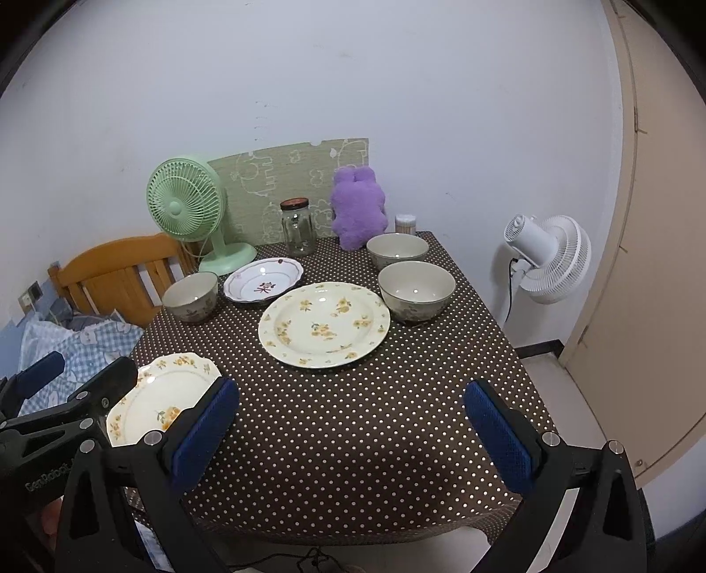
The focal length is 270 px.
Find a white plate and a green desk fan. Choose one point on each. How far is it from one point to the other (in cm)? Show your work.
White plate: at (324, 325), depth ≈ 44.6 cm
Green desk fan: at (185, 190), depth ≈ 46.1 cm
Difference in the image plane ≈ 41.4 cm
Depth difference = 46.1 - 44.6 = 1.5 cm
Straight-line distance = √(difference in the image plane² + depth difference²) = √(41.4² + 1.5²) = 41.4 cm
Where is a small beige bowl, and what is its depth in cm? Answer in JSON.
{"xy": [415, 289], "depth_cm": 46.2}
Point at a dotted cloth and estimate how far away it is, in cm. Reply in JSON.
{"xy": [369, 450], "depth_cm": 27.1}
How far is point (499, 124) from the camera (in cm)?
58.7
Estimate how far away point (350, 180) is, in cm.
65.6
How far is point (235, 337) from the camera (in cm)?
44.2
